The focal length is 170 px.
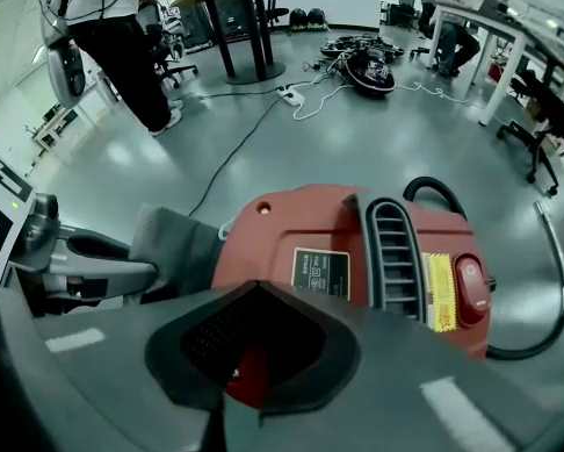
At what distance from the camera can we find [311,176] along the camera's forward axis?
25.83 inches

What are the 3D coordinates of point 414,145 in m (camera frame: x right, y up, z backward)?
(0.640, 0.348, -0.681)

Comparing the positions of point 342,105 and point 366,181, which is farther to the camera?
point 342,105

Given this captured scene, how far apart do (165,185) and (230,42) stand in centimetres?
316.6

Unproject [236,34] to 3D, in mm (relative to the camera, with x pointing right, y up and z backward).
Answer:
(-696, 3230, -1856)

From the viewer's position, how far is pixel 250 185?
66.2cm

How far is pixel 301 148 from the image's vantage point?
720 millimetres

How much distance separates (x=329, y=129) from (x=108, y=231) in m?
1.20

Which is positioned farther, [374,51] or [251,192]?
[374,51]

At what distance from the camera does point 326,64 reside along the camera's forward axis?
43.62 inches

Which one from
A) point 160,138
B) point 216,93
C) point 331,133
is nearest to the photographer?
point 331,133

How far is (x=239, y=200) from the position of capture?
2.099ft

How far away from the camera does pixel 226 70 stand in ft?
3.69

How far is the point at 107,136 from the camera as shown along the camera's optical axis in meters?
1.04

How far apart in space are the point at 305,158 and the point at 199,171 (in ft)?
1.59

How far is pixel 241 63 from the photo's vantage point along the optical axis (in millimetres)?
1299

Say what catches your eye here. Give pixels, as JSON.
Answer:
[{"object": "dark label", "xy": [320, 273]}, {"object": "yellow sticker", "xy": [438, 292]}, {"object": "vacuum cleaner", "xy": [356, 253]}]

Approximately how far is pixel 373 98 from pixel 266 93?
0.69m
